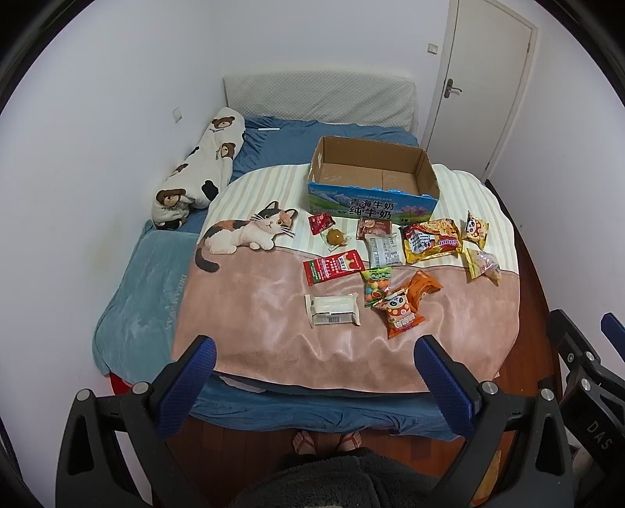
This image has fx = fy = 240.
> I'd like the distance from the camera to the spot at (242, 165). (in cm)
145.7 cm
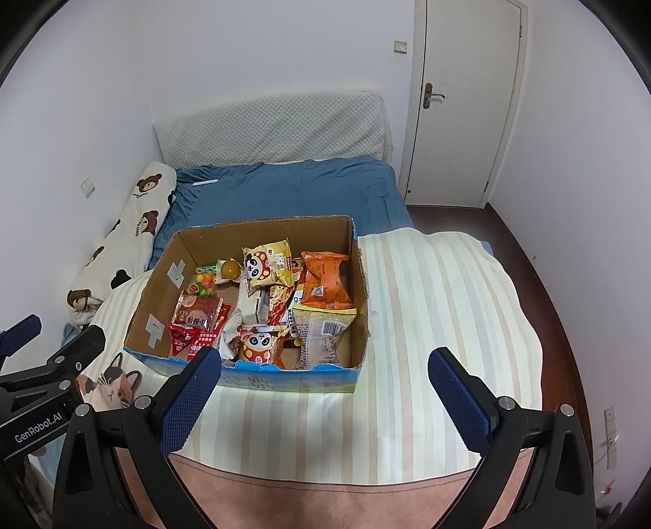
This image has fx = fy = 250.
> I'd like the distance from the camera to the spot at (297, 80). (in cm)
134.0 cm
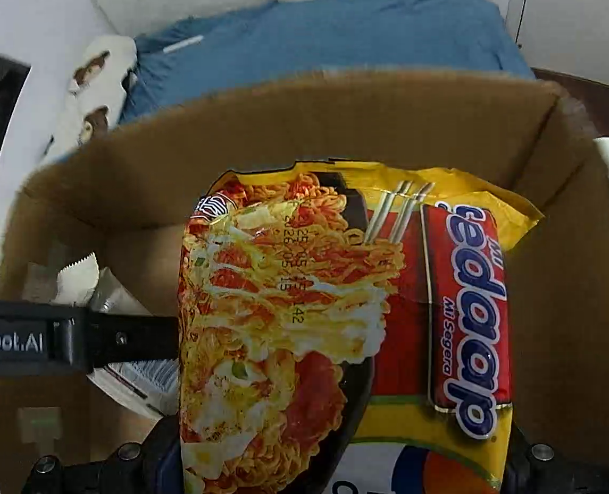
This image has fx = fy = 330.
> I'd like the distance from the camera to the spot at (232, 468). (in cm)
6.0 cm
